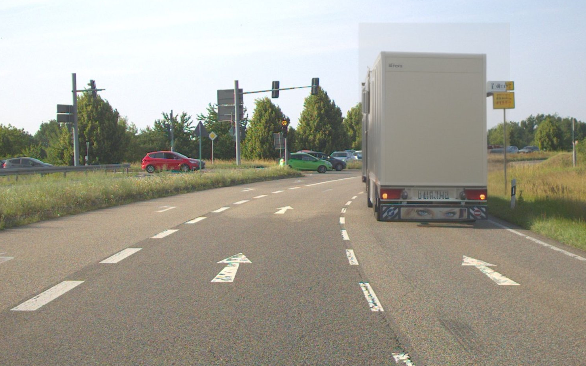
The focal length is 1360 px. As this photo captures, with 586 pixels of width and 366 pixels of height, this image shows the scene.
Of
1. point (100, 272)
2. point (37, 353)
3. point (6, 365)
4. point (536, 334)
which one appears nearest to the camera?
point (6, 365)

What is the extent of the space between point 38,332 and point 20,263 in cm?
749

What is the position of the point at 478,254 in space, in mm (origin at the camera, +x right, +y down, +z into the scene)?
(2928, 1128, 21472)

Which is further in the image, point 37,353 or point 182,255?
point 182,255

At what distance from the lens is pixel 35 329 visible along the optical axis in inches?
471

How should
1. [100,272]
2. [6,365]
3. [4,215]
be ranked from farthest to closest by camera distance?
[4,215]
[100,272]
[6,365]

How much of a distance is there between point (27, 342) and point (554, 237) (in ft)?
53.8

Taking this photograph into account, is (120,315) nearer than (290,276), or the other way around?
(120,315)

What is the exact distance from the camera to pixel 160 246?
22975 mm

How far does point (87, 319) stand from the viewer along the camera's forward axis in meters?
12.7

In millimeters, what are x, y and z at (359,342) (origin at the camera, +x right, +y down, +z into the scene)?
(548, 1311, 11186)

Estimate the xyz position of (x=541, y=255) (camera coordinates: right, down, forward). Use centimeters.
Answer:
(397, 115, 2164)

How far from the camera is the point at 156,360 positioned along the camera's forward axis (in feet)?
33.6

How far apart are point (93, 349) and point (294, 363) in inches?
66.1

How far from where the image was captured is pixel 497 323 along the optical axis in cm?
1259

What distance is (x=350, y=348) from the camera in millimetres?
10927

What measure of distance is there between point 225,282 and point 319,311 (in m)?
3.15

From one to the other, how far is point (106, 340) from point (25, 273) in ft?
21.8

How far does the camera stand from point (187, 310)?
1355 centimetres

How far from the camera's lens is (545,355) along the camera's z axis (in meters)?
10.7

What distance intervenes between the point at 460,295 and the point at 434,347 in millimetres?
4467

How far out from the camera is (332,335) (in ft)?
38.2
